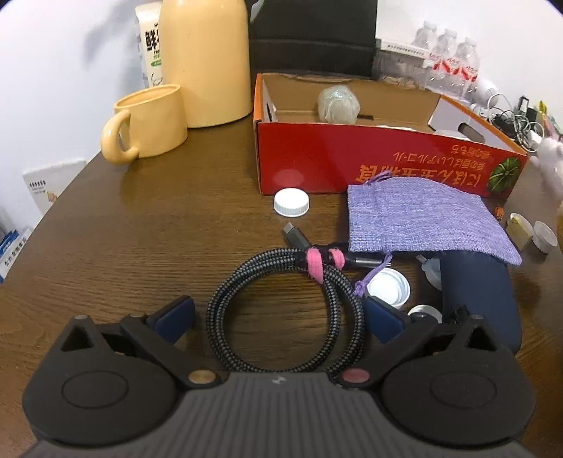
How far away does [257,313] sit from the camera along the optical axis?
0.15 m

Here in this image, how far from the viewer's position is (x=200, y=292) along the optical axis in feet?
0.53

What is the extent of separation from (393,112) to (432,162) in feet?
0.77

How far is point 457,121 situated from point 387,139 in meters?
0.26

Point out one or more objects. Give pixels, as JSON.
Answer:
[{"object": "coiled cable", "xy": [284, 310]}]

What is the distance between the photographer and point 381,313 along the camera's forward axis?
116mm

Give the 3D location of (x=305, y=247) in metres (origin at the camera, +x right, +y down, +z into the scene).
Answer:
(0.017, 0.008, 0.170)

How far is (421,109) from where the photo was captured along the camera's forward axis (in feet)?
1.24

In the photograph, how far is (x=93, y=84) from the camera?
491mm

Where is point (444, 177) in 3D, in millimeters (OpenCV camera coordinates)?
(166, -58, 222)

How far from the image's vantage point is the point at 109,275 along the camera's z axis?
169mm

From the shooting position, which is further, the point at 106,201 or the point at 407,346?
the point at 106,201

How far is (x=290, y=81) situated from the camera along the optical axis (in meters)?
0.35

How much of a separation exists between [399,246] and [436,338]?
0.252 ft

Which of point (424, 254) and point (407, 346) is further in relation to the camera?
point (424, 254)

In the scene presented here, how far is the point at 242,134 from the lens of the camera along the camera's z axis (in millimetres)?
334

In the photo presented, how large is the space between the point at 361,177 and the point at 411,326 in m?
0.16

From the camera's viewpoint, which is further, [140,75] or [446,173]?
[140,75]
